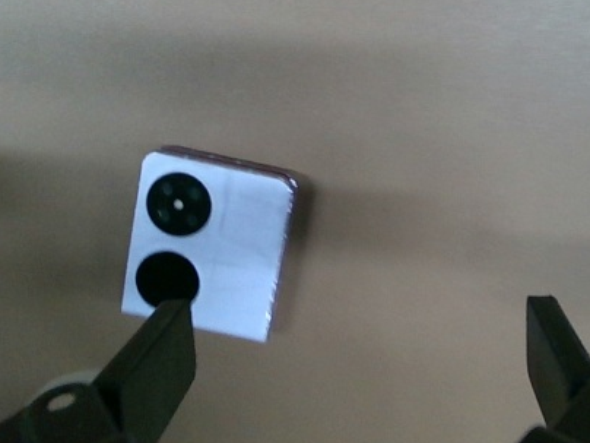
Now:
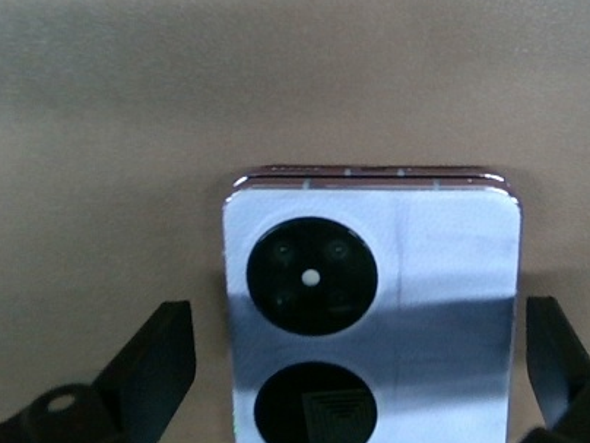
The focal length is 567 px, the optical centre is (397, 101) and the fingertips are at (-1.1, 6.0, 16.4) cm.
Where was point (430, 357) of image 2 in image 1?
[232, 261]
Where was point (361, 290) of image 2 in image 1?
[202, 216]
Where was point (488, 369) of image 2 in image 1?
[262, 275]
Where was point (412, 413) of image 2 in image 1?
[219, 290]
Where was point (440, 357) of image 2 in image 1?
[238, 263]
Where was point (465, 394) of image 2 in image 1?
[248, 286]
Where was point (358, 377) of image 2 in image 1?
[192, 265]
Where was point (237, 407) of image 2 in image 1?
[128, 268]
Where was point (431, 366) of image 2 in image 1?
[232, 266]
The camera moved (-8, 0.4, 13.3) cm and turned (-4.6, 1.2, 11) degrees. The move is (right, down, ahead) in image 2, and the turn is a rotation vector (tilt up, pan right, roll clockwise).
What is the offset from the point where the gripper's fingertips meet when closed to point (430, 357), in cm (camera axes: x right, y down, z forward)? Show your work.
Same point in image 1: (232, 261)
Lens distortion: small
Corrected for the turn = (232, 261) rotated by (4.6, -1.2, -11) degrees = (252, 243)
Disparity in x = 252 - 430 = -178 px
Pixels from centre = 252 - 397 = -145 px
Depth = (focal length * move right - pixels from centre * move ahead) / disparity = (567 * (-8) - (-145) * 13.3) / (-178) = (-4536 - (-1928.5)) / (-178) = -2607.5 / (-178) = 14.6 cm
Right of the camera = (x - centre x) * depth / focal length = (430 - 397) * 14.6 / 567 = 0.8 cm
Down from the camera = (y - centre y) * depth / focal length = (357 - 101) * 14.6 / 567 = 6.6 cm
From the fingertips = (right, down, depth) - fingertips = (0.8, 6.6, 14.6) - (-1.1, 6.0, 16.4) = (1.9, 0.6, -1.8) cm
Between the fingers? yes
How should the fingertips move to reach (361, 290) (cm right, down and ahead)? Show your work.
Same point in image 1: (202, 216)
Lens distortion: small
Corrected for the turn = (202, 216) rotated by (4.6, -1.2, -11) degrees = (213, 206)
Disparity in x = 213 - 361 = -148 px
Pixels from centre = 213 - 397 = -184 px
Depth = (focal length * move right - pixels from centre * move ahead) / disparity = (567 * (-8) - (-184) * 13.3) / (-148) = (-4536 - (-2447.2)) / (-148) = -2088.8 / (-148) = 14.1 cm
Right of the camera = (x - centre x) * depth / focal length = (361 - 397) * 14.1 / 567 = -0.9 cm
Down from the camera = (y - centre y) * depth / focal length = (290 - 101) * 14.1 / 567 = 4.7 cm
From the fingertips = (right, down, depth) - fingertips = (-0.9, 4.7, 14.1) - (-1.1, 6.0, 16.4) = (0.2, -1.3, -2.3) cm
Between the fingers? maybe
